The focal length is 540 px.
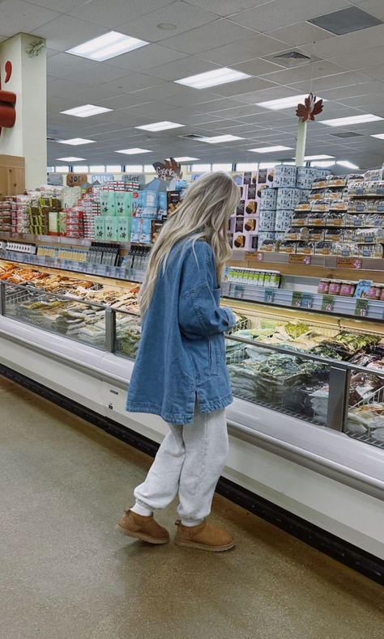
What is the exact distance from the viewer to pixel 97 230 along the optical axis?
431 centimetres

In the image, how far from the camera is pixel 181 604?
2.16 m

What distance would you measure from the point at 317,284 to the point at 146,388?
1.13 m

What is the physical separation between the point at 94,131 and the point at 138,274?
36.0 feet

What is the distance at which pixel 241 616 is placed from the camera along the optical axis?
210cm

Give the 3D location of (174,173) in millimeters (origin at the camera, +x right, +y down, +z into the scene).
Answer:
(-177, -1483, 5520)

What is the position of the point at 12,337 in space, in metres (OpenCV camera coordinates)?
(-1.47, 0.15, 4.47)

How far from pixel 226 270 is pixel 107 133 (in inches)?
459

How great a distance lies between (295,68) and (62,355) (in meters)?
6.10

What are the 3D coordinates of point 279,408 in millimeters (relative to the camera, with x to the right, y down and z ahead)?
(426, 430, 2637)

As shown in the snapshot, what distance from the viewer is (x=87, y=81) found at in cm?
908

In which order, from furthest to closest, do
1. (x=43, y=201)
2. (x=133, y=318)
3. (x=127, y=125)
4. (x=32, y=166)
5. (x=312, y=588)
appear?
(x=127, y=125) → (x=32, y=166) → (x=43, y=201) → (x=133, y=318) → (x=312, y=588)

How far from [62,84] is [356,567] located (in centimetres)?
914

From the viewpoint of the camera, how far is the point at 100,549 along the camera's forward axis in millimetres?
2488

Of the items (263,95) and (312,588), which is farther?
(263,95)

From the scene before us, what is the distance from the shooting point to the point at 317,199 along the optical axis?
10.5 feet

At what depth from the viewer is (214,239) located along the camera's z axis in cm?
226

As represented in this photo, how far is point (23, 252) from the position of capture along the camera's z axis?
5.70 meters

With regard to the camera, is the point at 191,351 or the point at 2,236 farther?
the point at 2,236

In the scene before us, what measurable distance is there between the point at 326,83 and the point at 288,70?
83cm

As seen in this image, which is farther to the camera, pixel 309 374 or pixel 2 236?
pixel 2 236

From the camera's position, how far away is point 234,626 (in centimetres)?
205

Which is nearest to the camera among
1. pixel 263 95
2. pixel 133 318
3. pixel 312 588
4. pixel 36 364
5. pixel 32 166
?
pixel 312 588
